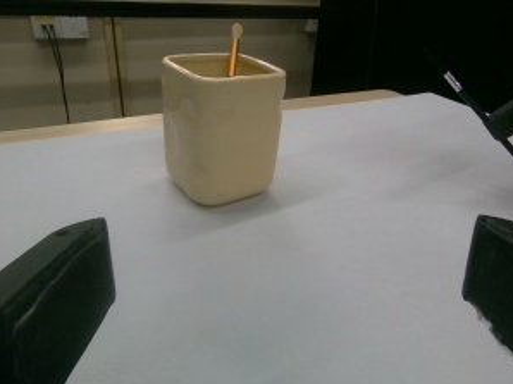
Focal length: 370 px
Can I get the width of the cup? Round it.
Approximately 10 centimeters
